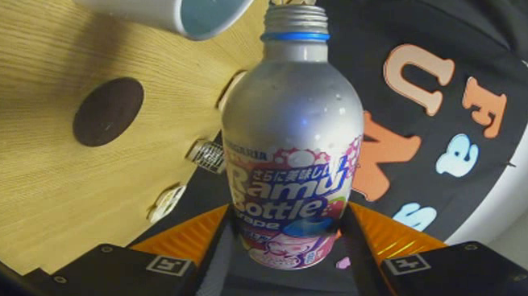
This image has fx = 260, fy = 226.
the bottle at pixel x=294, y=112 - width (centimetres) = 5.6
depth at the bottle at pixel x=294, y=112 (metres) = 0.092
